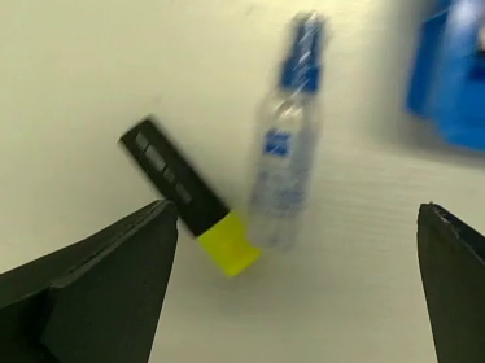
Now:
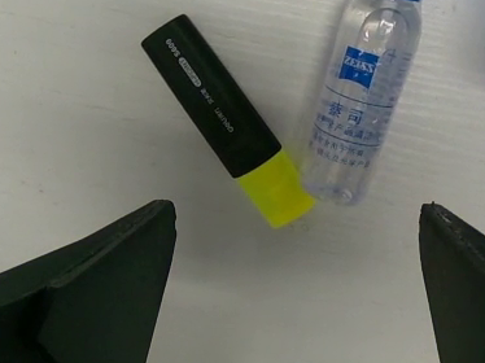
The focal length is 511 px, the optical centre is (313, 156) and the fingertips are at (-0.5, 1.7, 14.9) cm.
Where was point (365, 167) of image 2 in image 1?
[292, 219]
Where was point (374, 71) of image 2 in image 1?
[288, 146]
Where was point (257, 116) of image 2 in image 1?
[208, 187]
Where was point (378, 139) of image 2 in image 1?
[300, 196]
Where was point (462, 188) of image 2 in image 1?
[378, 233]
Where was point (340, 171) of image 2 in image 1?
[274, 225]
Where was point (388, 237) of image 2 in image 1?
[325, 279]
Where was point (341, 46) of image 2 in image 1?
[263, 130]
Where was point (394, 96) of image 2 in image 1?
[308, 163]
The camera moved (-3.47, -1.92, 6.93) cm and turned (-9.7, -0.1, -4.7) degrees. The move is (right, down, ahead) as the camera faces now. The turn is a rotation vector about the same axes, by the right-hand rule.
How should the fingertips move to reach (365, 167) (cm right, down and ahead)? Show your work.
Same point in image 1: (292, 219)
Lens distortion: small
Corrected for the turn = (292, 219) rotated by (9.7, 0.1, 4.7) degrees = (292, 130)
Shift in x = 292 - 365 = -73 px
Pixels from centre = 292 - 313 = -21 px
Depth = (focal length · move right - pixels from centre · move ahead) / shift = (511 · (-3.47) - (-21) · 6.93) / (-73) = (-1773.17 - (-145.53)) / (-73) = -1627.64 / (-73) = 22.3 cm
Right of the camera = (x - centre x) · depth / focal length = (365 - 313) · 22.3 / 511 = 2.3 cm
Down from the camera = (y - centre y) · depth / focal length = (167 - 156) · 22.3 / 511 = 0.5 cm
Offset = (right, down, depth) - fingertips = (2.3, 0.5, 22.3) - (-0.5, 1.7, 14.9) = (2.8, -1.2, 7.4) cm
If I closed now, would that point be between the fingertips? no
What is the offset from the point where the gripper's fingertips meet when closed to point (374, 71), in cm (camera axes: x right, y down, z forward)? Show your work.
Same point in image 1: (288, 146)
Lens distortion: small
Corrected for the turn = (288, 146) rotated by (9.7, 0.1, 4.7) degrees = (293, 56)
Shift in x = 293 - 374 = -81 px
Pixels from centre = 293 - 313 = -20 px
Depth = (focal length · move right - pixels from centre · move ahead) / shift = (511 · (-3.47) - (-20) · 6.93) / (-81) = (-1773.17 - (-138.6)) / (-81) = -1634.57 / (-81) = 20.2 cm
Right of the camera = (x - centre x) · depth / focal length = (374 - 313) · 20.2 / 511 = 2.4 cm
Down from the camera = (y - centre y) · depth / focal length = (71 - 156) · 20.2 / 511 = -3.4 cm
Offset = (right, down, depth) - fingertips = (2.4, -3.4, 20.2) - (-0.5, 1.7, 14.9) = (2.9, -5.1, 5.3) cm
If I closed now, would that point be between the fingertips? no
